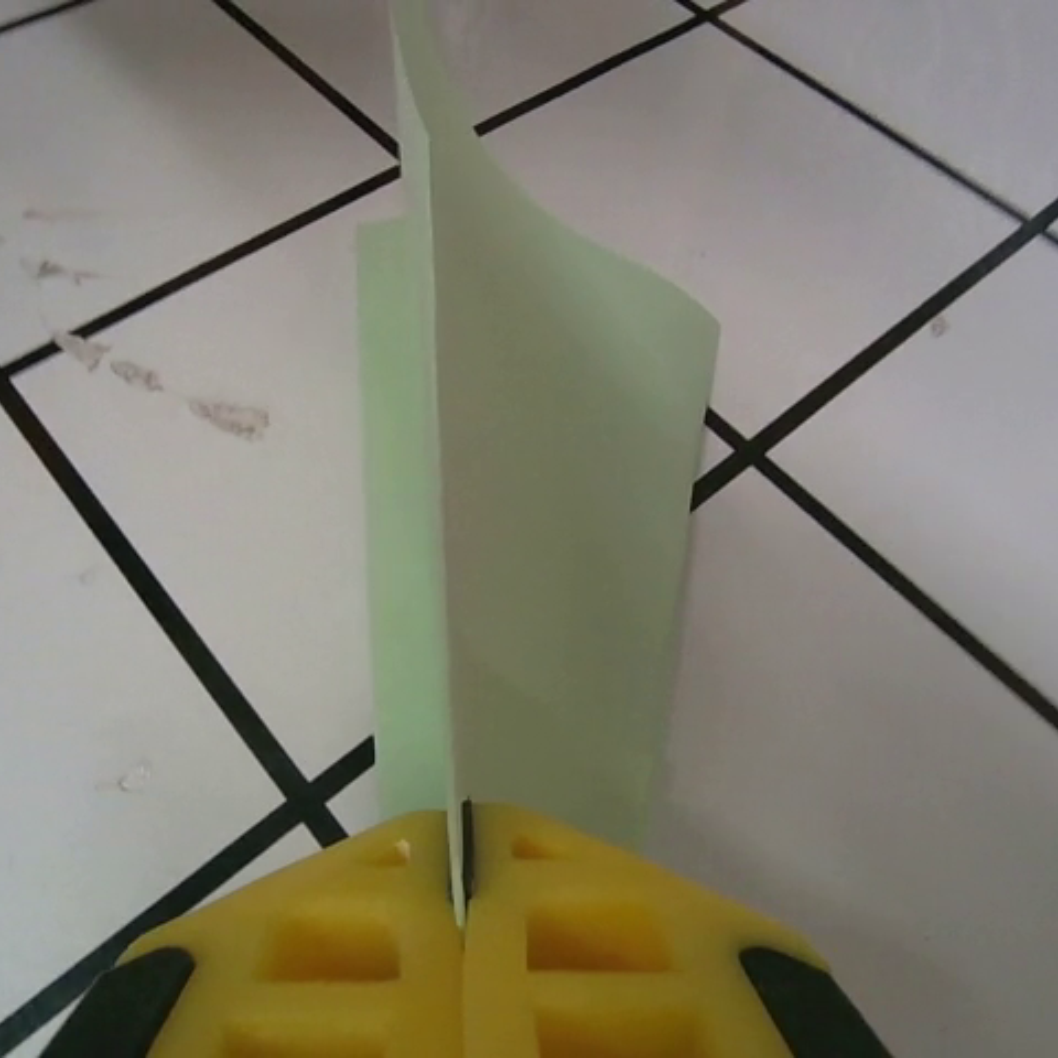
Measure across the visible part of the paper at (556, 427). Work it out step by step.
Actual size ≈ 6.2 cm
Edges: (365, 402), (699, 446)
Apparent size = sqrt((699 - 365)^2 + (446 - 402)^2) = 337 px
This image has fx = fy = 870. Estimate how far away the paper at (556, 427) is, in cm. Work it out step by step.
Depth = focal length * actual size / apparent size = 870 * 6.2 / 337 = 16.0 cm
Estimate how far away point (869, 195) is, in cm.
19.8
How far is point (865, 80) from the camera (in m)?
0.22
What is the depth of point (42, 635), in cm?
13.8
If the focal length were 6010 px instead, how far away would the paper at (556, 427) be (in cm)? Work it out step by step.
Depth = focal length * actual size / apparent size = 6010 * 6.2 / 337 = 110.6 cm
